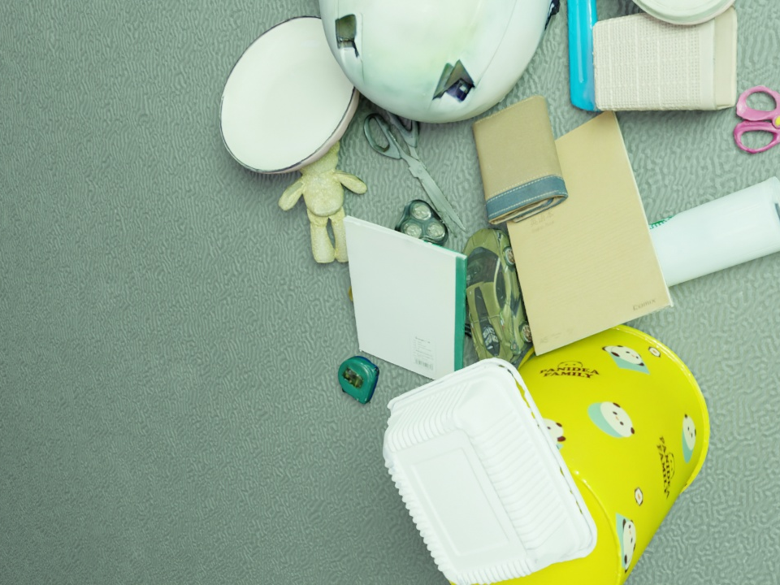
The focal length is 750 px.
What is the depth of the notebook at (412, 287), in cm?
86.4
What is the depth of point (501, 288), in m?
0.800
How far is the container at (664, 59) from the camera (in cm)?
67.2
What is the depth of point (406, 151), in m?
0.852
